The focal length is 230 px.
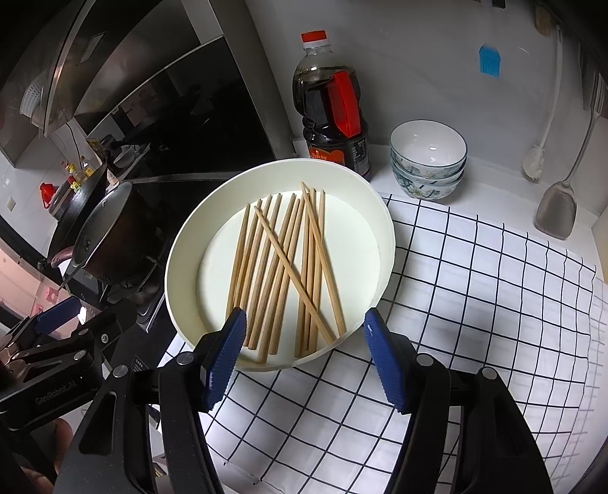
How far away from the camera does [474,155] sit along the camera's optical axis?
11.73 inches

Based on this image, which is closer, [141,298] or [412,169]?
[412,169]

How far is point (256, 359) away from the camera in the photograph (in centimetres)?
24.1

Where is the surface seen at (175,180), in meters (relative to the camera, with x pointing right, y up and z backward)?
(-0.367, 0.222, -0.565)

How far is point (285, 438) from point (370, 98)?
0.493 m

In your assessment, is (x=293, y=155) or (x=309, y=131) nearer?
(x=309, y=131)

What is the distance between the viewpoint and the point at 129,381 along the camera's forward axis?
56mm

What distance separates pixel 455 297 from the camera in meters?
0.246

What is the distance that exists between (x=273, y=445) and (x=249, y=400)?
0.065 m

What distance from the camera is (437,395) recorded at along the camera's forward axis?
0.181ft

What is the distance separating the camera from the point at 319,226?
1.038 ft

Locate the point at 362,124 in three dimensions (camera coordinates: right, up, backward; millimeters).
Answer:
(81, 192, -288)

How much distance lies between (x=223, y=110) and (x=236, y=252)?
0.822 ft

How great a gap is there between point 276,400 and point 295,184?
30.4 cm

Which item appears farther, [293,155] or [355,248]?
[293,155]

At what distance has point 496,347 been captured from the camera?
0.649 feet

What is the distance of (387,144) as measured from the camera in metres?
0.366

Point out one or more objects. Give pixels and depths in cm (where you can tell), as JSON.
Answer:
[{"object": "round white basin", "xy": [178, 262], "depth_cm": 29.7}, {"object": "spatula", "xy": [556, 213]}, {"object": "soy sauce bottle", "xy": [331, 110], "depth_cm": 26.8}, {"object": "black grid", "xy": [475, 303], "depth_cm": 23.4}]
